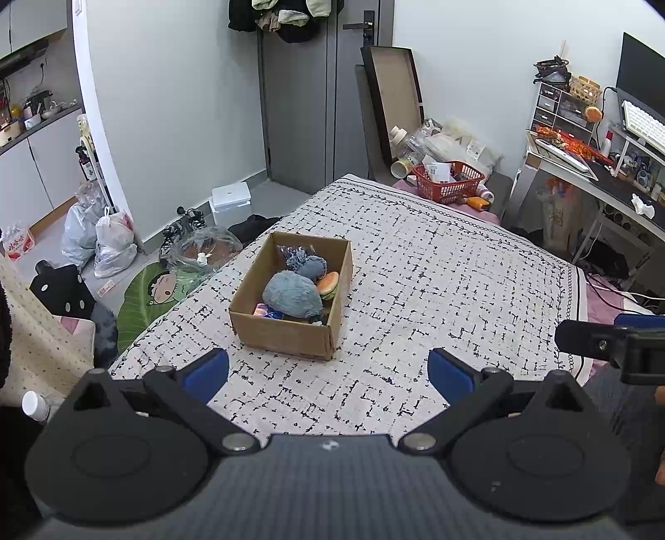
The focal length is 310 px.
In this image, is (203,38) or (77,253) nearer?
(203,38)

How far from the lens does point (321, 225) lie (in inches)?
28.33

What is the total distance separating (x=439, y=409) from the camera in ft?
1.305

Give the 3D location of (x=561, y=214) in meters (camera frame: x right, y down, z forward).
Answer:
(0.795, -0.215, 0.827)

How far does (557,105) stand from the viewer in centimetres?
66.0

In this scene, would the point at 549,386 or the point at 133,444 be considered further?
the point at 549,386

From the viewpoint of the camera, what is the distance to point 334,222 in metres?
0.726

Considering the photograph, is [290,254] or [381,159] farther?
[381,159]

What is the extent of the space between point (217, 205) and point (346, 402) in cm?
124.1

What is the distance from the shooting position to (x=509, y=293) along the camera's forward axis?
55.3cm

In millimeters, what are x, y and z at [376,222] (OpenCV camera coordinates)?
(112, -131, 728)

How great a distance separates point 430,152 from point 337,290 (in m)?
0.698

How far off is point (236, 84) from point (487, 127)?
122.8cm

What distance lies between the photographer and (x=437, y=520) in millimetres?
37

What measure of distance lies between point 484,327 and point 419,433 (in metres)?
0.506

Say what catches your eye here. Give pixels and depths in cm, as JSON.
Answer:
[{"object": "big grey-blue plush", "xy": [293, 293], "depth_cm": 48.5}, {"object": "patterned bedspread", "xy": [437, 282], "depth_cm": 59.0}, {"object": "leaf-shaped mat", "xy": [146, 295], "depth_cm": 115.3}, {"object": "red basket", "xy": [451, 180], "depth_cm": 84.1}, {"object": "smaller blue plush", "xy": [310, 266], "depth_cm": 53.4}, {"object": "brown cardboard box", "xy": [287, 334], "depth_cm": 43.3}]

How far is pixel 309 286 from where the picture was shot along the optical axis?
1.626 feet

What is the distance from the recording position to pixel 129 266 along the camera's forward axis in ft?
4.177
